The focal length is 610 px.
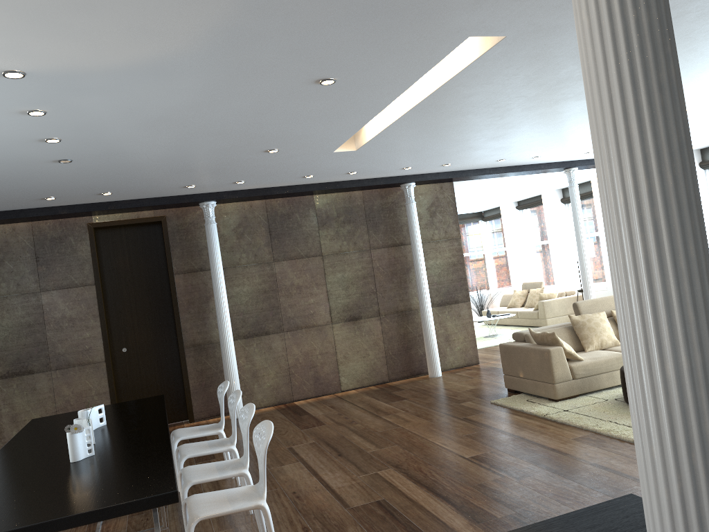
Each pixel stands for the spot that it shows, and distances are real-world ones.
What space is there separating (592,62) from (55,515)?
9.60 feet

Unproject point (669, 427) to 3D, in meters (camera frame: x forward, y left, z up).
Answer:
(1.06, -0.54, -0.28)

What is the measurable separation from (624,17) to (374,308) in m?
8.15

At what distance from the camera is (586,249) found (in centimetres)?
1003

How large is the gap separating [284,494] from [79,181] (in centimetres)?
378

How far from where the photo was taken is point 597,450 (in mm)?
4855

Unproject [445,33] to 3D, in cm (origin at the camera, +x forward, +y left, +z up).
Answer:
(369, -55, 139)

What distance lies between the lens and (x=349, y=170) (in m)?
7.92

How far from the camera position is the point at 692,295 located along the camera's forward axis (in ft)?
3.43

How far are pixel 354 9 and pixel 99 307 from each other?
610cm

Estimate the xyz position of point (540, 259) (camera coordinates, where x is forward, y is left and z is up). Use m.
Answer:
(15.61, -4.73, 0.17)

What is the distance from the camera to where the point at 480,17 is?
3.52m

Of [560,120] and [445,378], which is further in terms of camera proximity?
[445,378]

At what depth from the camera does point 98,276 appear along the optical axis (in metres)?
7.98

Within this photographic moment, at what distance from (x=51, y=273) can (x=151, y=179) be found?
7.38 feet

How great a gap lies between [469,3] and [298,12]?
3.05ft

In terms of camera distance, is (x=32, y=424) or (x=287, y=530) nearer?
(x=287, y=530)

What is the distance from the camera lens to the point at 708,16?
4.05m

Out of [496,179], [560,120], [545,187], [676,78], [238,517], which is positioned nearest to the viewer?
[676,78]

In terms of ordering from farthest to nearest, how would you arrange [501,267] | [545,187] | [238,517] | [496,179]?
1. [501,267]
2. [545,187]
3. [496,179]
4. [238,517]

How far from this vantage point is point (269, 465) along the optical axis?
5.72 m

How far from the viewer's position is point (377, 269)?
30.2 ft

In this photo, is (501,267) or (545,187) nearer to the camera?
(545,187)
